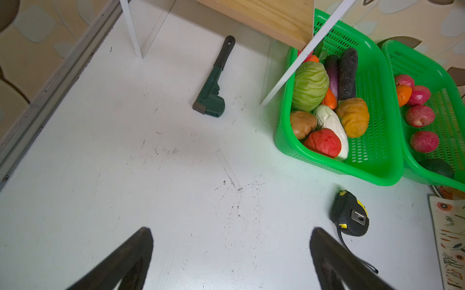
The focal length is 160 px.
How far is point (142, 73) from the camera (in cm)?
33.5
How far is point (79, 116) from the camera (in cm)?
28.0
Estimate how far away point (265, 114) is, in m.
0.386
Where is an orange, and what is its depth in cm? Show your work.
Pixel: (404, 90)
Edge pixels: (403, 85), (406, 103)
Span in the image = √((406 - 403)² + (103 - 85)²) = 18 px
Actual span ≈ 5.1 cm
Distance from the camera = focal length × actual span / span in the image = 160 × 5.1 / 18 = 45.3 cm
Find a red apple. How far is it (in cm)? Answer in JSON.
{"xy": [420, 116], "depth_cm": 47.5}
